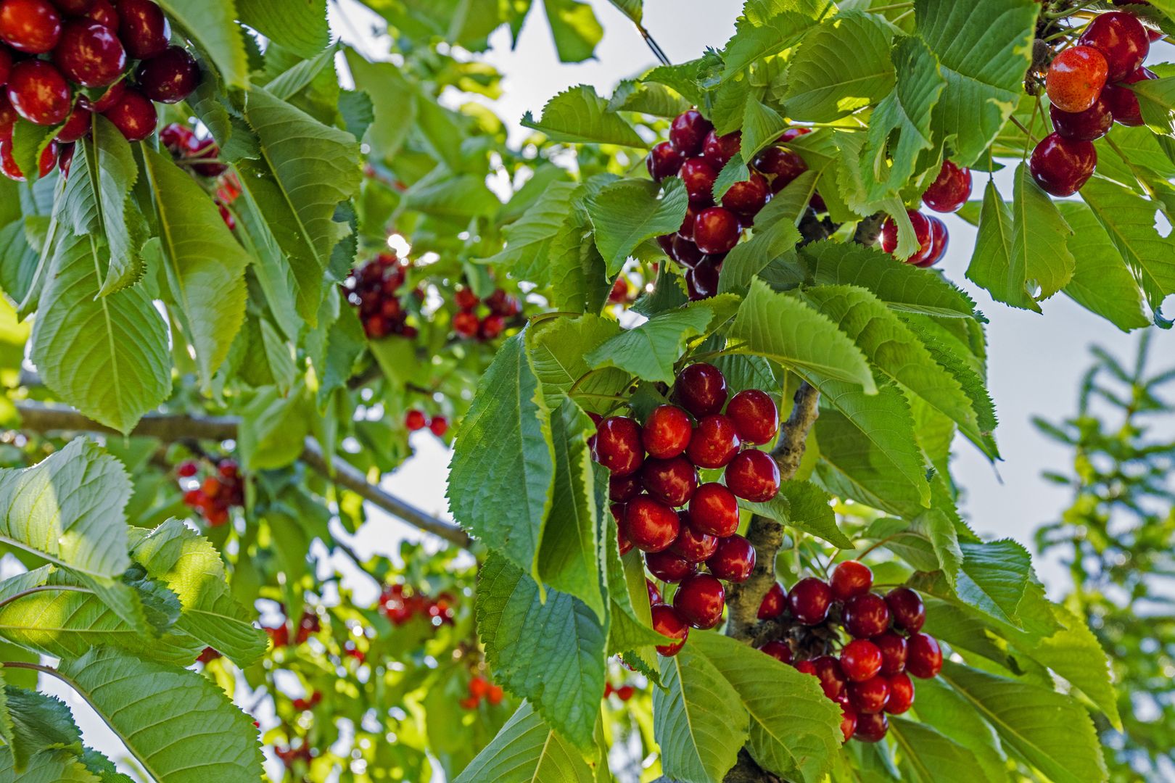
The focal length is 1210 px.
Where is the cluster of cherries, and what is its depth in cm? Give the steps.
Location: (677, 485)
Edges: (674, 654), (701, 363)
Size in the image = √((701 - 674)² + (654 - 363)²) = 292 px
True size ≈ 11.6 cm
Distance from the camera = focal length × true size / size in the image = 1210 × 11.6 / 292 = 48.1 cm
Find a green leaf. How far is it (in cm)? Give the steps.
Location: (504, 460)
Edges: (504, 555), (511, 337)
Size in the image = √((511 - 504)² + (555 - 337)²) = 218 px
True size ≈ 7.8 cm
Distance from the camera = focal length × true size / size in the image = 1210 × 7.8 / 218 = 43.3 cm
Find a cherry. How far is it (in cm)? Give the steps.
Location: (1118, 43)
Edges: (1097, 14), (1136, 69)
Size in the image = √((1136 - 1097)² + (69 - 14)²) = 67 px
True size ≈ 2.7 cm
Distance from the camera = focal length × true size / size in the image = 1210 × 2.7 / 67 = 48.8 cm
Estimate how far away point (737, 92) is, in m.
0.521
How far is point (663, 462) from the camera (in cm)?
47.2
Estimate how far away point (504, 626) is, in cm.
45.4
